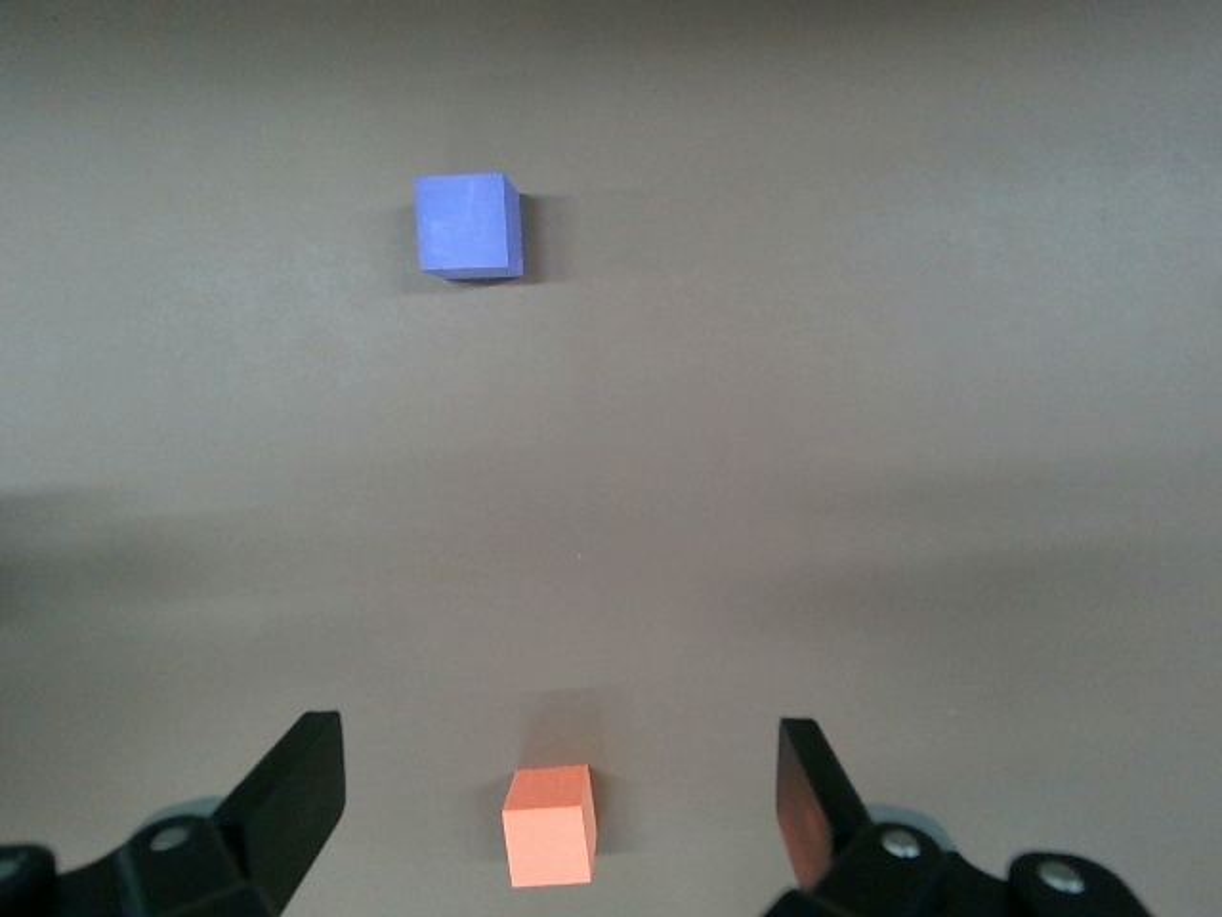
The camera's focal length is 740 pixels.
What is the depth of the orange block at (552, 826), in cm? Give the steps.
True span ≈ 7.1 cm
Edge pixels: (502, 830), (596, 823)
Apparent span = sqrt((596 - 502)^2 + (830 - 823)^2) = 94 px
Depth = focal length * true span / apparent span = 740 * 7.1 / 94 = 55.9 cm
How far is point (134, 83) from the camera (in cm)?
53.7
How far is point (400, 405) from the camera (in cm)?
56.2
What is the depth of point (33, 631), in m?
0.599
